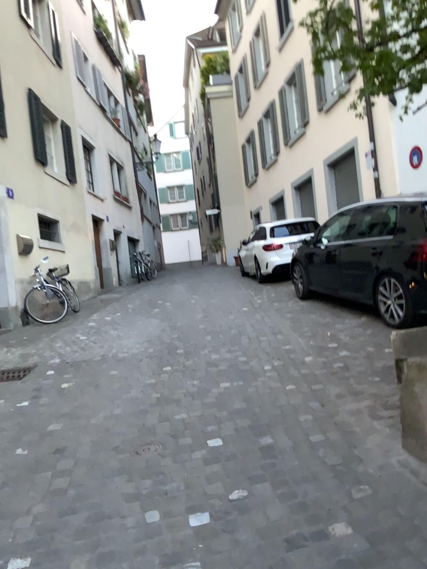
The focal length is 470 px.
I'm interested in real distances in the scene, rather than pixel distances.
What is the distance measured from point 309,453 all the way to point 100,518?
1.07 m

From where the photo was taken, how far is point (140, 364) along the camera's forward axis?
4.52m

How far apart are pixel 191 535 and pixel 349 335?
2947mm

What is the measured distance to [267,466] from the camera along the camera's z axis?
7.79 ft

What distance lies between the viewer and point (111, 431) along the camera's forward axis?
3059 millimetres

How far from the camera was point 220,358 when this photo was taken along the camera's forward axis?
4.43 m

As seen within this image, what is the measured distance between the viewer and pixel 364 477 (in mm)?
2170

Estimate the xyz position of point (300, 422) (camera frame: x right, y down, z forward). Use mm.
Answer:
(525, 862, 2824)

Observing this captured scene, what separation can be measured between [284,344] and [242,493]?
2.47 metres

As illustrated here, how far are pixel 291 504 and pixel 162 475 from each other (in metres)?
0.71

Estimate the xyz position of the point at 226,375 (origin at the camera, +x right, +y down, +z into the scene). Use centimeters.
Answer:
(12, 80, 389)

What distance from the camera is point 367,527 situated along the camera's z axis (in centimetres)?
186

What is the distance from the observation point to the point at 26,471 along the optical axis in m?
2.66

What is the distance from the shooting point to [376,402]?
116 inches

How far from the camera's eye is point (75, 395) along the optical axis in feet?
12.5

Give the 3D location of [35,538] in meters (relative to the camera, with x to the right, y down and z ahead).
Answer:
(-0.77, 1.14, 2.07)

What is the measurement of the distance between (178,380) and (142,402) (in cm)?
49
